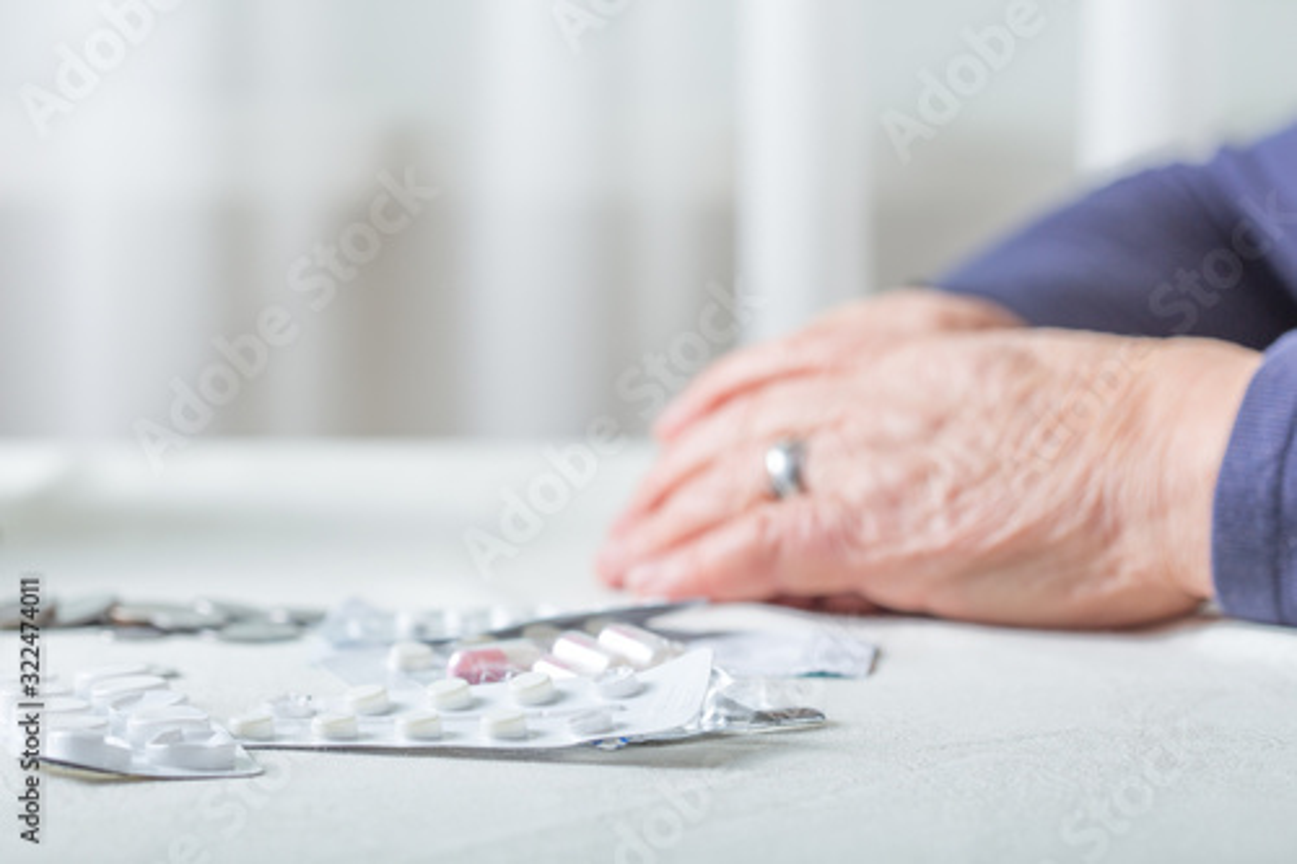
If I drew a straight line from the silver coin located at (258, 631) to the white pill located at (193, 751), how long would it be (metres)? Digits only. 0.136
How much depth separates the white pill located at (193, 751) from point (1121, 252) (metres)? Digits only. 0.303
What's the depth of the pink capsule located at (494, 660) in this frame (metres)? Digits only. 0.478
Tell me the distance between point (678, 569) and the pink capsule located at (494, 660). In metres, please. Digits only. 0.130
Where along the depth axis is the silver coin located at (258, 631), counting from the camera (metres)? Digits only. 0.539
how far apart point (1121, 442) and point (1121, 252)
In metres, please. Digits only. 0.168
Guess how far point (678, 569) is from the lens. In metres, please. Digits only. 0.602
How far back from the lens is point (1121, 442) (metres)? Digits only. 0.553
